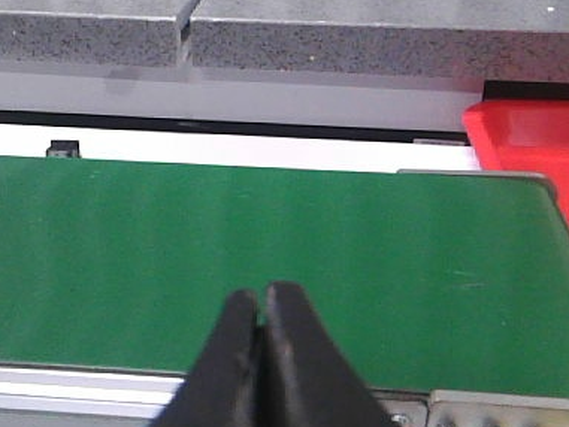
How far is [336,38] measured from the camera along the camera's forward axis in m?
0.52

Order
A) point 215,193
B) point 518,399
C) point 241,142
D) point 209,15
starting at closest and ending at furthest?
1. point 518,399
2. point 215,193
3. point 209,15
4. point 241,142

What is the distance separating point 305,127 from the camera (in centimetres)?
57.7

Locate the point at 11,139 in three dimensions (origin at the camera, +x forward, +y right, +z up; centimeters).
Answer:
(56.0, -21.1, 5.7)

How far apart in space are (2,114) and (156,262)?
0.34 meters

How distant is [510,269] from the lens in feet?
1.04

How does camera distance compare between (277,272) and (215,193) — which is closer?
(277,272)

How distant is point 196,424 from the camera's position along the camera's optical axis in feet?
0.26

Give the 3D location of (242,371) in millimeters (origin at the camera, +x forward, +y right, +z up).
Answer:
(90, -5, -19)

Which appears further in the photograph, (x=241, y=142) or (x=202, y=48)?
(x=241, y=142)

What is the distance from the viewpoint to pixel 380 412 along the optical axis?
0.268ft

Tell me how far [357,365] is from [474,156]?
31.4 centimetres

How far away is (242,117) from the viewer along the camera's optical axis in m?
0.58

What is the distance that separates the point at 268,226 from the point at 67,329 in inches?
4.03

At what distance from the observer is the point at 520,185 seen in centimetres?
37.4

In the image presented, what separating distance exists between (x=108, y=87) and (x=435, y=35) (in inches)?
9.89

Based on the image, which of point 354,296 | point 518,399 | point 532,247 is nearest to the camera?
point 518,399

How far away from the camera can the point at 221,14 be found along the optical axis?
52.7cm

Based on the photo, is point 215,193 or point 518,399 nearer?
point 518,399

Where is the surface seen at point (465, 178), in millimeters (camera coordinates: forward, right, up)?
(379, 92, 18)

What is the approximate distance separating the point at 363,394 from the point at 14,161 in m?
0.34

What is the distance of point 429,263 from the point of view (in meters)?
0.32
